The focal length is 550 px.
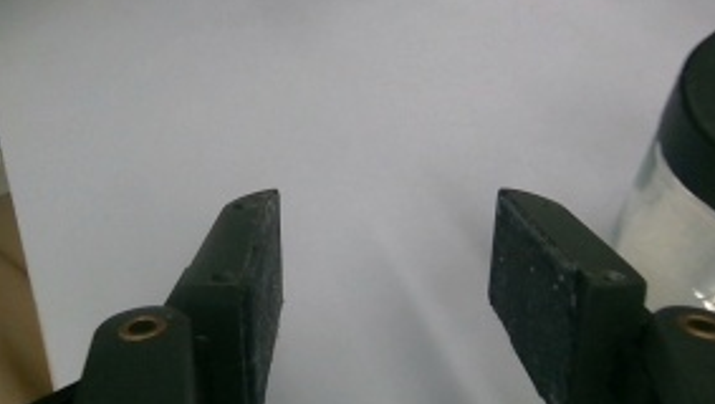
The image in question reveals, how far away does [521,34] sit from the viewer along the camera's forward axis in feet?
0.699

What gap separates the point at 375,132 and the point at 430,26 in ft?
0.180

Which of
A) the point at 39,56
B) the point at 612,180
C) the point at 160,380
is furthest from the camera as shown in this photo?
the point at 39,56

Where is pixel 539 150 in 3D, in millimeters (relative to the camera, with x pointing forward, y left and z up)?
(187, -61, 17)

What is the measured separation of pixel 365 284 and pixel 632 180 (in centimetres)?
9.0

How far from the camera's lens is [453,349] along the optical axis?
0.162 meters

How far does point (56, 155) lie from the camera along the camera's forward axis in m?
0.237

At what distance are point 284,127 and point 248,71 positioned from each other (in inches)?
1.45

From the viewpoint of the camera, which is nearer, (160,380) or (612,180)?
(160,380)

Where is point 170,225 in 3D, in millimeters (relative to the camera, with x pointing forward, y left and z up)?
(206, 71, -9)

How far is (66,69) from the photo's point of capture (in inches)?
10.35

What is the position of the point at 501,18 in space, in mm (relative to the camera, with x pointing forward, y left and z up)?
(219, -57, 73)

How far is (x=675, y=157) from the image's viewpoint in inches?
3.76

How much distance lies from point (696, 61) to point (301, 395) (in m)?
0.131

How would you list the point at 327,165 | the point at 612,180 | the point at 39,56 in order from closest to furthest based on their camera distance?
the point at 612,180
the point at 327,165
the point at 39,56

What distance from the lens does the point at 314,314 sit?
17.6cm

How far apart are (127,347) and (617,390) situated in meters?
0.062

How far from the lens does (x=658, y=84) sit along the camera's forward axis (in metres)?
0.190

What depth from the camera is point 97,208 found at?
21.8 centimetres

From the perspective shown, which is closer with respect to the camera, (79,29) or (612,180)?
(612,180)

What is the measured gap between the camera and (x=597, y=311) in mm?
72

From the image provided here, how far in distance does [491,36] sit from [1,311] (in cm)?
22.8
